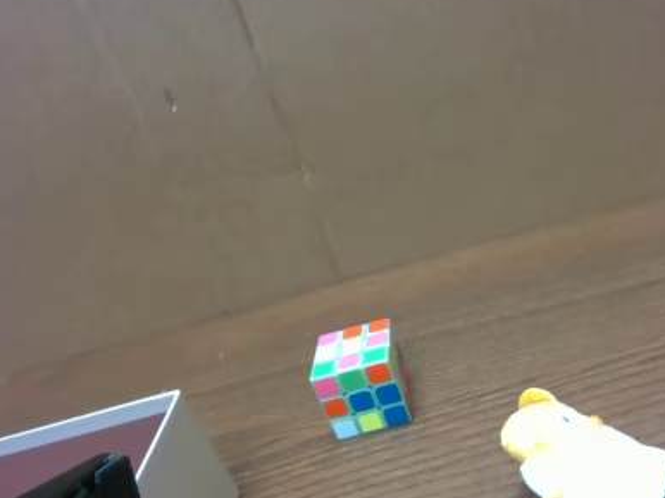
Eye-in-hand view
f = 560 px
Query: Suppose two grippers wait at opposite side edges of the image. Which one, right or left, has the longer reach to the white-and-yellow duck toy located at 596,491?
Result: left
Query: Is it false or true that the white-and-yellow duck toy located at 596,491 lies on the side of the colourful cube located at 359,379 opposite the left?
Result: true
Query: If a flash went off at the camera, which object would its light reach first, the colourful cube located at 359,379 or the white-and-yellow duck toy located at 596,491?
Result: the white-and-yellow duck toy
